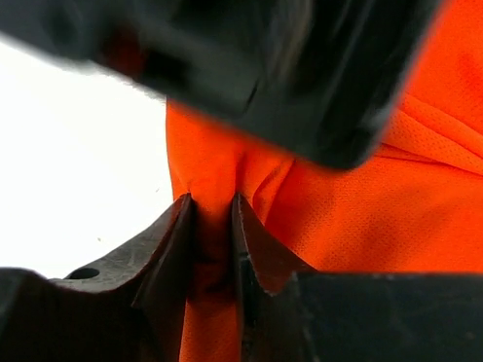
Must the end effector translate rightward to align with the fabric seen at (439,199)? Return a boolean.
true
